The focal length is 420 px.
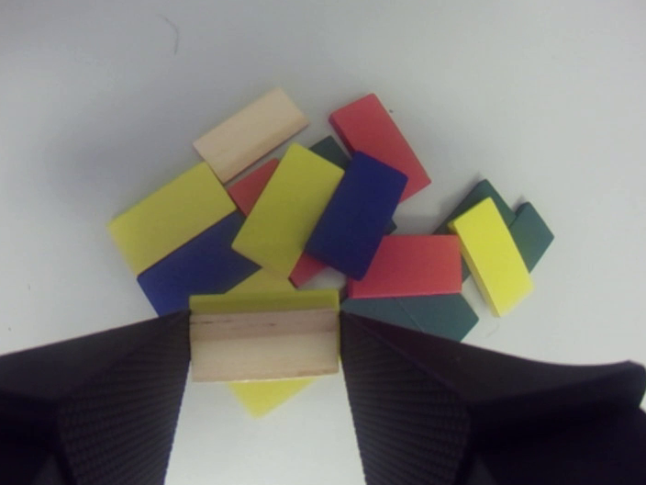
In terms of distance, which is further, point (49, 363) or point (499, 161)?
point (499, 161)

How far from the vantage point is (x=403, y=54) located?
16.9 centimetres

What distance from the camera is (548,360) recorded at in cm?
16.4

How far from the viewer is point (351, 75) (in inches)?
6.40

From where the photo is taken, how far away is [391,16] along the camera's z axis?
171mm

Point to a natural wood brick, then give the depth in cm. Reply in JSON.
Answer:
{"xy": [264, 350], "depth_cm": 14.3}

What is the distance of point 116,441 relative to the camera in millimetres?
69

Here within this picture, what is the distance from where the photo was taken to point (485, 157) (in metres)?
0.17

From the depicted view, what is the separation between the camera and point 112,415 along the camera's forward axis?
0.221 feet

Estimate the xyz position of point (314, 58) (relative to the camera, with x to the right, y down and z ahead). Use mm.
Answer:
(-2, -75, 160)

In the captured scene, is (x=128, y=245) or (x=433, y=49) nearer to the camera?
(x=128, y=245)

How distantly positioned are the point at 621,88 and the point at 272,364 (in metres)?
0.26

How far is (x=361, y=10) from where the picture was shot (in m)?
0.17

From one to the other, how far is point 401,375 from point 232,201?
0.08 m

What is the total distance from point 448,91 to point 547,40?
88mm

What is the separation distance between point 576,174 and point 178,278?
187mm

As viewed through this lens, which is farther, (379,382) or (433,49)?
(433,49)

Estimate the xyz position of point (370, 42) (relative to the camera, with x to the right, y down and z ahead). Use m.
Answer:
(0.022, -0.085, 0.167)
